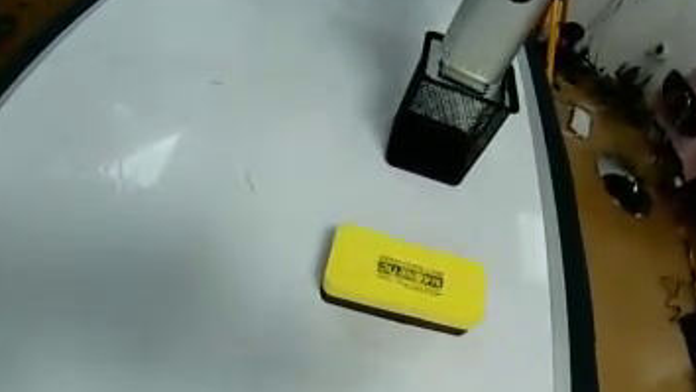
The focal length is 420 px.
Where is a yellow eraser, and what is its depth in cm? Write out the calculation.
Position in the image: (386, 276)
Edges: (329, 260), (485, 303)
Size in the image = √((485 − 329)² + (303 − 260)²) = 162 px
Physical size ≈ 10.9 cm
Depth = focal length × physical size ÷ size in the image = 420 × 10.9 ÷ 162 = 28.3 cm
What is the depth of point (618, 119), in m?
2.22
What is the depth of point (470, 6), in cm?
23.2
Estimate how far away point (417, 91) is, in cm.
28.3
